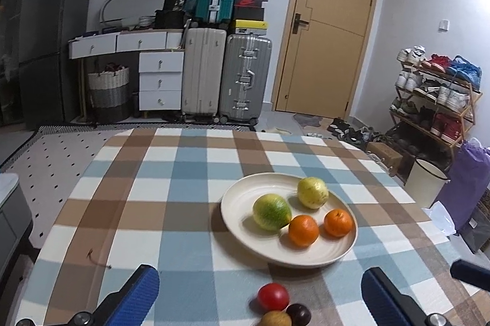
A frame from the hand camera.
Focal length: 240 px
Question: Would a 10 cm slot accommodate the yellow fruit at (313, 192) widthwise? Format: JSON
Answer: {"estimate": true}

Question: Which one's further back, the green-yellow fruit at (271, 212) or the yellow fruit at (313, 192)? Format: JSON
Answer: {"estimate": "yellow fruit"}

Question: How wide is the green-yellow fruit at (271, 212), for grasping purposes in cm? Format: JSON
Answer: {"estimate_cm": 5.0}

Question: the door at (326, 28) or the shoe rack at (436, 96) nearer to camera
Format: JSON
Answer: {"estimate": "shoe rack"}

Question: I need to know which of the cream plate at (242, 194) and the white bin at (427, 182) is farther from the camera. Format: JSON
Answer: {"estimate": "white bin"}

